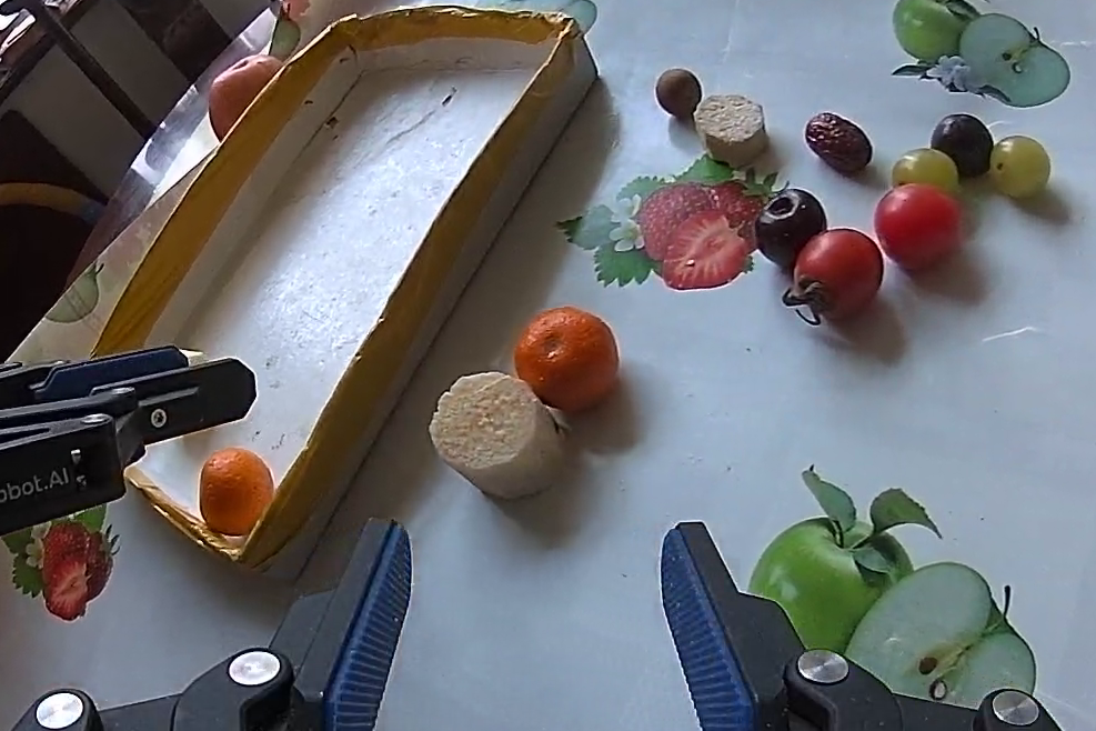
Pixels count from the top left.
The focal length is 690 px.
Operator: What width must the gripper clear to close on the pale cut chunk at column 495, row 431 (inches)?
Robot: 2 in
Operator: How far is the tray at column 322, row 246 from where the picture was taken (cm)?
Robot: 35 cm
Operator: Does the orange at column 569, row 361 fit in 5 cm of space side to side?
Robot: yes
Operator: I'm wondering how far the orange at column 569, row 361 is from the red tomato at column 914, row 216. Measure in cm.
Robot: 13 cm
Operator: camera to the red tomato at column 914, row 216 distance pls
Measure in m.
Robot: 0.20 m
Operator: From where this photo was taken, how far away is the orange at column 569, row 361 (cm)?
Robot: 23 cm
